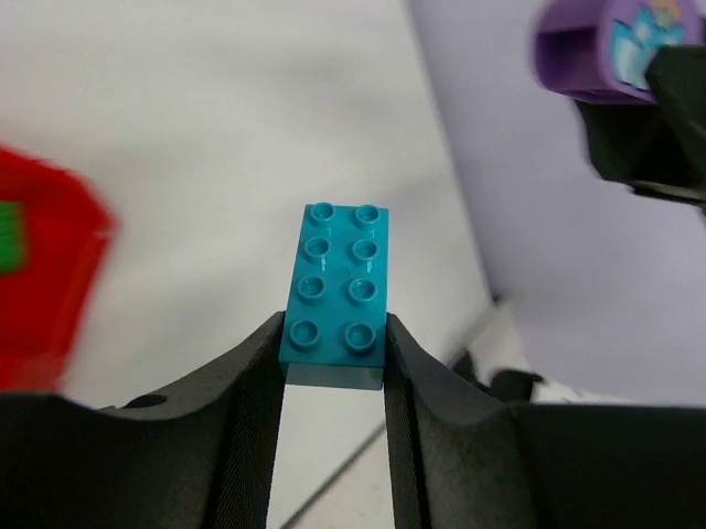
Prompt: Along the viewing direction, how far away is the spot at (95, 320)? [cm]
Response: 33.4

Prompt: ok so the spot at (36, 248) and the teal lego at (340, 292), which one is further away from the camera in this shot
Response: spot at (36, 248)

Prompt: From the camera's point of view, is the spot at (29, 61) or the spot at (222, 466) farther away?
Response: spot at (29, 61)

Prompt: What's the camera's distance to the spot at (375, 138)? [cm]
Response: 58.5

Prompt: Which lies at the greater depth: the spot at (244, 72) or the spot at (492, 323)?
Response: spot at (492, 323)

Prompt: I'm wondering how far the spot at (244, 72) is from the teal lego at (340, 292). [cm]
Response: 39.5

